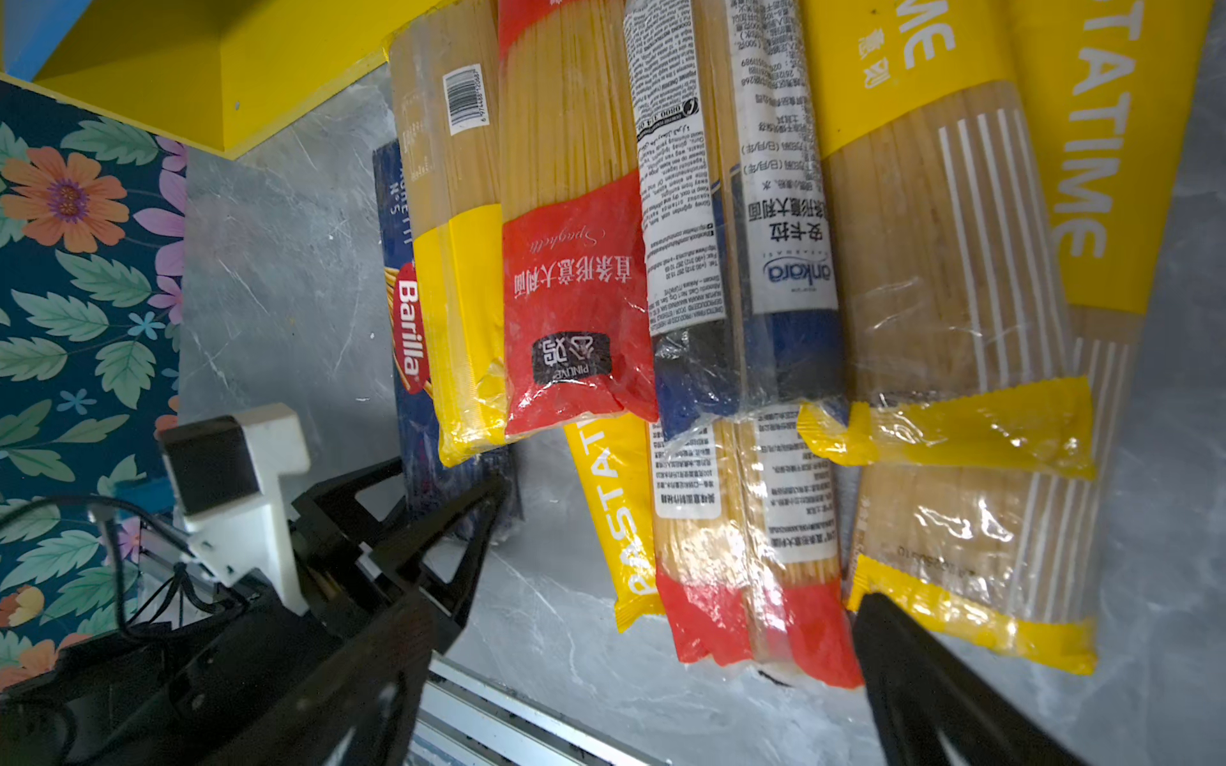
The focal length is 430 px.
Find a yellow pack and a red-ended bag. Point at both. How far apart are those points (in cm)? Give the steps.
Yellow pack: at (610, 453), depth ~ 23.1 cm
Red-ended bag: at (572, 246), depth ~ 20.9 cm
Offset in the image plane ~ 10.0 cm
Depth offset = 23.1 - 20.9 = 2.2 cm
Straight-line distance = sqrt(offset in the image plane**2 + depth offset**2) = sqrt(10.0**2 + 2.2**2) = 10.2 cm
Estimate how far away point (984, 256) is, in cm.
14.3
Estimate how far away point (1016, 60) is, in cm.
15.6
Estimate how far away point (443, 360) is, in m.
0.247
